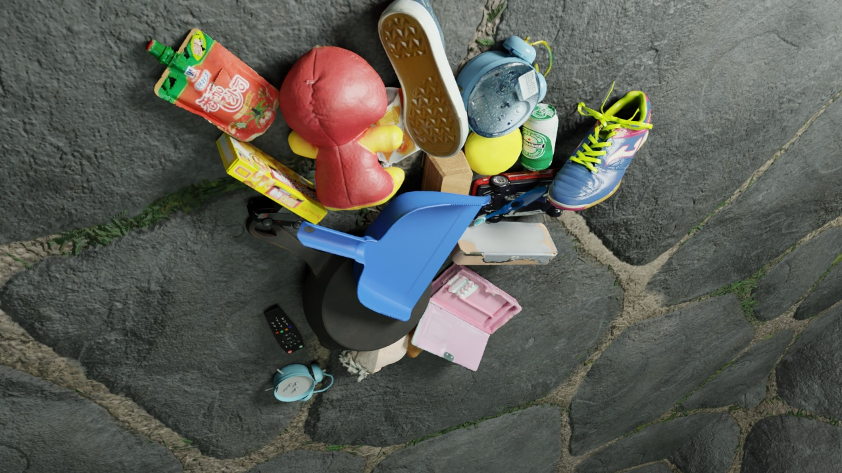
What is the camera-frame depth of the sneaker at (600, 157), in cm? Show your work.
Edge pixels: (627, 92), (586, 209)
Real span across the view ≈ 19.4 cm
Span in the image = √((627 − 586)² + (209 − 92)²) = 124 px
Focal length ≈ 600 px
Depth = focal length × real span ÷ span in the image = 600 × 19.4 ÷ 124 = 93.9 cm
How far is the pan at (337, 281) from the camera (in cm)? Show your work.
Edge pixels: (246, 227), (429, 298)
Real span across the view ≈ 30.7 cm
Span in the image = √((429 − 246)² + (298 − 227)²) = 196 px
Depth = focal length × real span ÷ span in the image = 600 × 30.7 ÷ 196 = 94.0 cm
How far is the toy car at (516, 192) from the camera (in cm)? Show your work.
Edge pixels: (475, 218), (562, 211)
Real span across the view ≈ 14.6 cm
Span in the image = √((562 − 475)² + (218 − 211)²) = 87 px
Depth = focal length × real span ÷ span in the image = 600 × 14.6 ÷ 87 = 100.7 cm
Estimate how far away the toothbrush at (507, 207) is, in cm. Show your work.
Edge pixels: (473, 225), (547, 188)
Real span across the view ≈ 13.4 cm
Span in the image = √((547 − 473)² + (225 − 188)²) = 83 px
Depth = focal length × real span ÷ span in the image = 600 × 13.4 ÷ 83 = 96.9 cm
